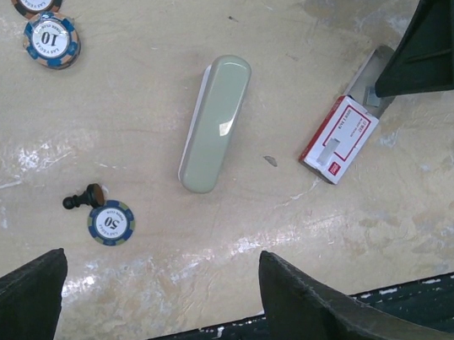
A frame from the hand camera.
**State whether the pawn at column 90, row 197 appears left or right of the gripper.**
Left, no doubt.

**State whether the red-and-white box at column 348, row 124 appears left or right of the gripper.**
Right, no doubt.

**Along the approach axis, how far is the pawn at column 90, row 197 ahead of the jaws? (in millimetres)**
I'd say 114 millimetres.

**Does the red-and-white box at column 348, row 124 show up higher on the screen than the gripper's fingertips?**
Yes.

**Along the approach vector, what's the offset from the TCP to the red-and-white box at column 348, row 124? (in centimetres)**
Close to 17.5 centimetres.

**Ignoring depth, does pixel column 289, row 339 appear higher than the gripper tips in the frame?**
No.

